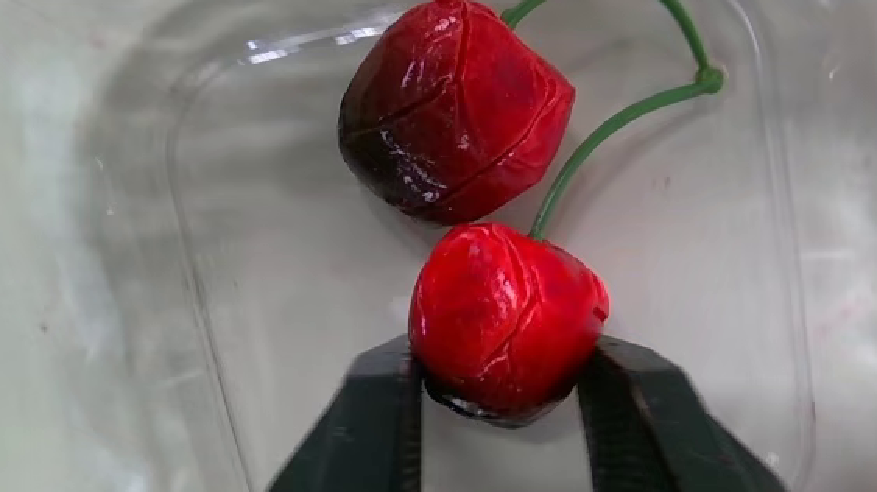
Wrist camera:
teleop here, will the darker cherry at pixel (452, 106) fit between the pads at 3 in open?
Yep.

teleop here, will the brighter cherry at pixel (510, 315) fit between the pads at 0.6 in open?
Nope.

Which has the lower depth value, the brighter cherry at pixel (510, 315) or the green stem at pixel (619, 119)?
The brighter cherry is closer.

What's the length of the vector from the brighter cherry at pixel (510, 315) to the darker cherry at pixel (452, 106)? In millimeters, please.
About 30 mm, straight-line.

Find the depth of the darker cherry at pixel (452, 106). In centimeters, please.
Roughly 8.4 cm from the viewpoint.

